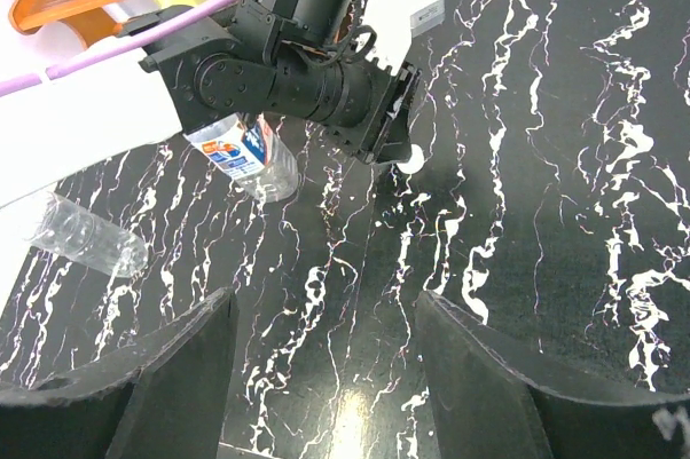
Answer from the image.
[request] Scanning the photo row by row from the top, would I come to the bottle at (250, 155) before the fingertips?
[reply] Yes.
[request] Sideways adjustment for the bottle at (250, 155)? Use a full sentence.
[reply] Laterally, the bottle at (250, 155) lies away from the gripper tips by 7.9 cm to the left.
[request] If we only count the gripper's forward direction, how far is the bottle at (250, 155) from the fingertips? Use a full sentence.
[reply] In the pointing direction, the distance still to close between the jaws and the bottle at (250, 155) is 29.6 cm.
